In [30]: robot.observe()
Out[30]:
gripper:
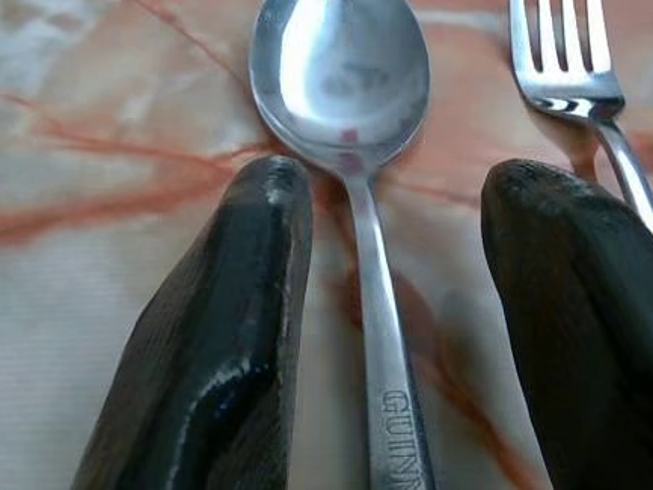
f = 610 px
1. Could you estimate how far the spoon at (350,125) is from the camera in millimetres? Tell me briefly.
Approximately 132 millimetres.
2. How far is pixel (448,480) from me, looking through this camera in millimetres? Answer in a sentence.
Its depth is about 88 millimetres.
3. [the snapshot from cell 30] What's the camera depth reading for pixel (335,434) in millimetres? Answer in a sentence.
The depth is 92 millimetres.
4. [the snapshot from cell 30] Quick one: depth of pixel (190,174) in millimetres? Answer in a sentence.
It's roughly 125 millimetres from the lens.
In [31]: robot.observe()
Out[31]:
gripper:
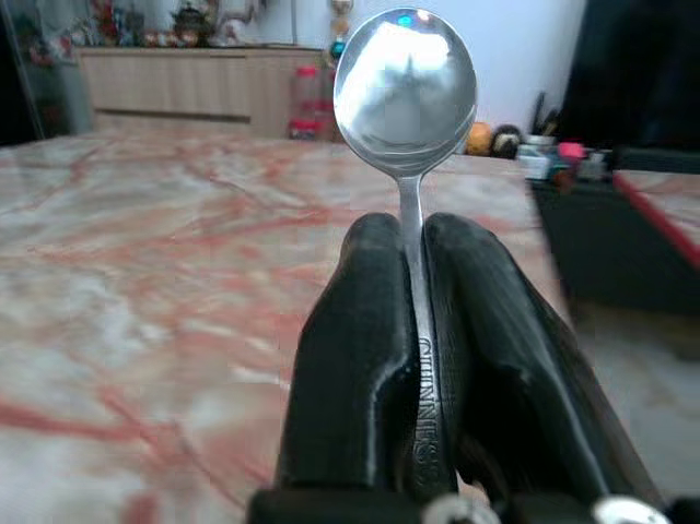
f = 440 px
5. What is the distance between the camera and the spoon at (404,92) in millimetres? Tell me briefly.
Depth: 123 millimetres.
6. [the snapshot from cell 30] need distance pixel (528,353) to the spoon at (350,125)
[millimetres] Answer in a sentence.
I get 61 millimetres.
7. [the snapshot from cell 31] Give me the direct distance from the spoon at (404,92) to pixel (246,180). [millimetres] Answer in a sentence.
They're about 531 millimetres apart.
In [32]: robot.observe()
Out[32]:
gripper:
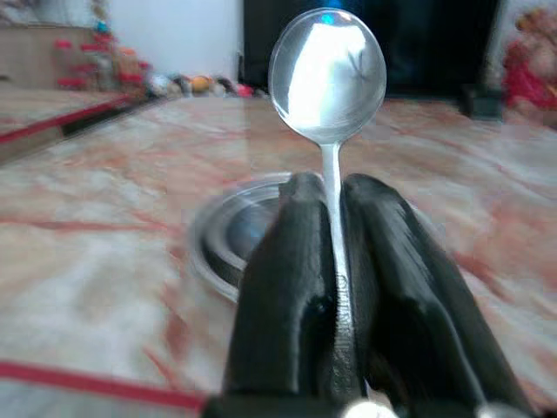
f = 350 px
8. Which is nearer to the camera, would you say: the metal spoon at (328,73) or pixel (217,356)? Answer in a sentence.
It looks like the metal spoon at (328,73) is nearer.
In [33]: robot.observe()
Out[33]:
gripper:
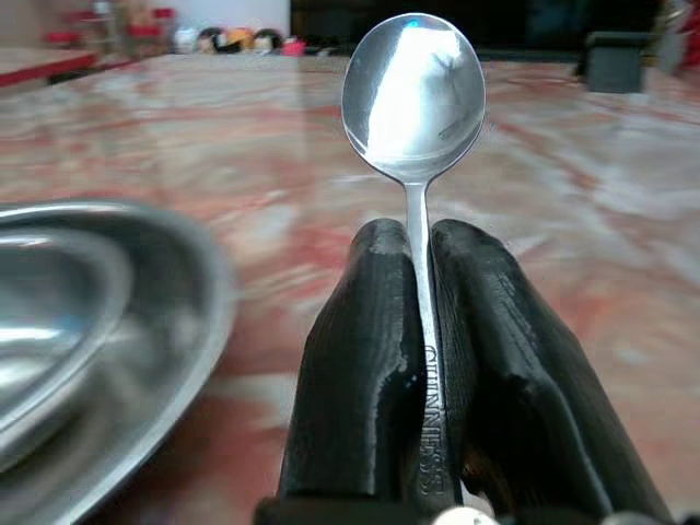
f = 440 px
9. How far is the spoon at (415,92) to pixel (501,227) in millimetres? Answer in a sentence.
The distance is about 168 millimetres.
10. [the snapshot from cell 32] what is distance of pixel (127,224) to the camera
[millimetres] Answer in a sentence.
Pixel (127,224) sits about 341 millimetres away.
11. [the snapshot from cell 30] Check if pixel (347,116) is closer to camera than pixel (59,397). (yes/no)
no
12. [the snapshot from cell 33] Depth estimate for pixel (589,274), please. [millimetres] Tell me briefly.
Close to 228 millimetres.
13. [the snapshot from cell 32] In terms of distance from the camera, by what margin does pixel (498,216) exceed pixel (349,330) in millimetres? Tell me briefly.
Something like 306 millimetres.
